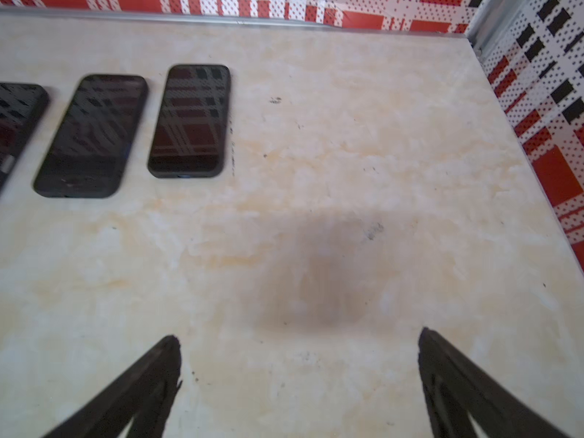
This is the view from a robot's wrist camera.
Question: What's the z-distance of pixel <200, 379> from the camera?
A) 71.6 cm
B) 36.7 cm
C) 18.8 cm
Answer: C

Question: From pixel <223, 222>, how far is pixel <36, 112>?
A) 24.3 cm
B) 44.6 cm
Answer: A

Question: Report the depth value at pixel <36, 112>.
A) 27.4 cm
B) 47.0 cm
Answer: A

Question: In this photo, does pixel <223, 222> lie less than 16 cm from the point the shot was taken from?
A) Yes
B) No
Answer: B

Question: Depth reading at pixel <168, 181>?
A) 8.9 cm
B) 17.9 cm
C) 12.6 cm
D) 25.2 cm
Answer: D

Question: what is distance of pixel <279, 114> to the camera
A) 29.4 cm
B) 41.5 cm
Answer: A

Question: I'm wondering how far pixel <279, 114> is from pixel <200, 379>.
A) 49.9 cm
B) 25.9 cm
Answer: B

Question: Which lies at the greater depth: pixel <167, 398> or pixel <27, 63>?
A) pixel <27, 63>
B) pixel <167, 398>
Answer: A

